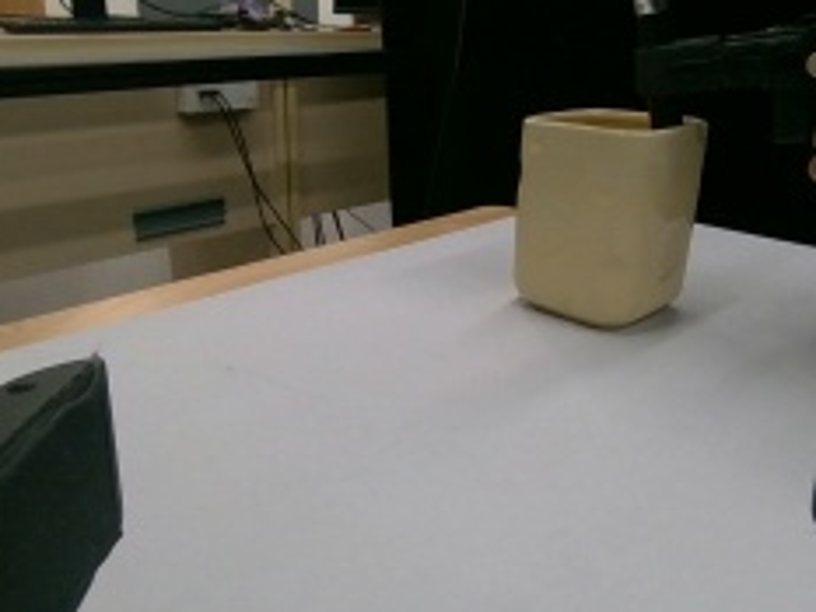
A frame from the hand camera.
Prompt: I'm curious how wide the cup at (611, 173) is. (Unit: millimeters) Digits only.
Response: 99

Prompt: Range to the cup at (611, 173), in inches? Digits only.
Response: 15.3

